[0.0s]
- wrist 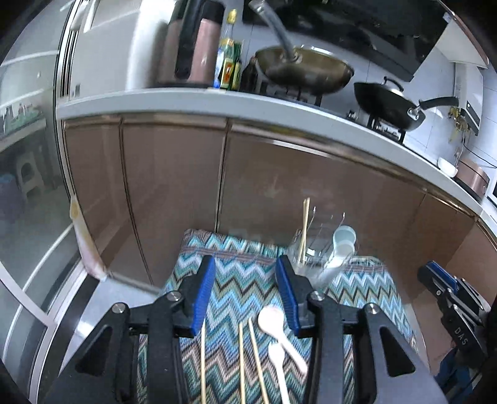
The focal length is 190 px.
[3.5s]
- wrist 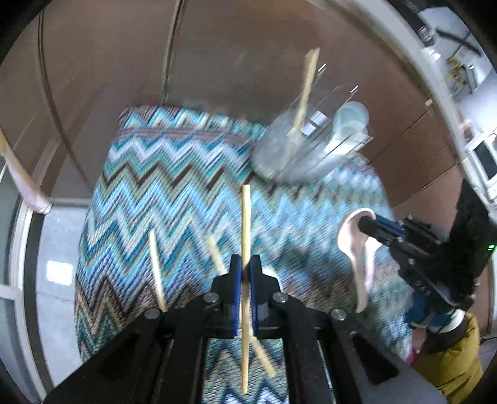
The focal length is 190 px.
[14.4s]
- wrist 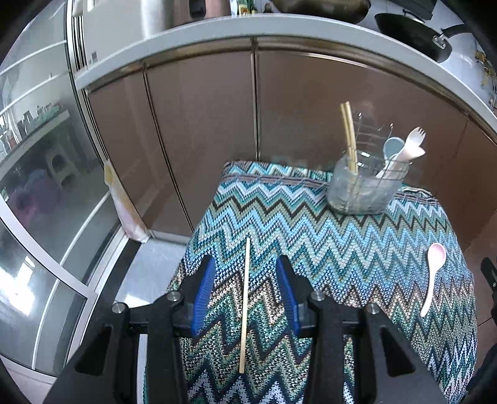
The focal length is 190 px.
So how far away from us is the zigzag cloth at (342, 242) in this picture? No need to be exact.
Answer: 0.28 m or so.
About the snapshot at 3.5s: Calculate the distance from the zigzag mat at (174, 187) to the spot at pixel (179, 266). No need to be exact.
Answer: About 0.10 m.
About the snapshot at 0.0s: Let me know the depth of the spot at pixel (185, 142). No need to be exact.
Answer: Somewhere near 0.37 m.
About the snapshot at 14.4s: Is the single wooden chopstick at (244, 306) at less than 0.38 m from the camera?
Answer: yes
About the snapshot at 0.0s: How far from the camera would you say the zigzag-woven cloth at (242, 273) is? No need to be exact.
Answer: Estimated at 0.40 m.
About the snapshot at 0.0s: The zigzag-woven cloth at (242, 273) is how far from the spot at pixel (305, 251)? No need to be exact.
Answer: 0.14 m
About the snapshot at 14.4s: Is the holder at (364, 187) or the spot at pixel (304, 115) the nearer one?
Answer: The holder at (364, 187) is nearer.
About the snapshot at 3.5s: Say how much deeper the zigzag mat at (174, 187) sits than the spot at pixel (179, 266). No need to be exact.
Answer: My estimate is 0.04 m.
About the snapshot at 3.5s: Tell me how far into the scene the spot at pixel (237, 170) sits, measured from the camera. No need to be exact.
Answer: Approximately 0.28 m.
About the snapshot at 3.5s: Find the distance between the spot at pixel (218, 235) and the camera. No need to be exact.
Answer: 0.23 m.
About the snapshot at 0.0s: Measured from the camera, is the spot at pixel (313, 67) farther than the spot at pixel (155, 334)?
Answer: yes
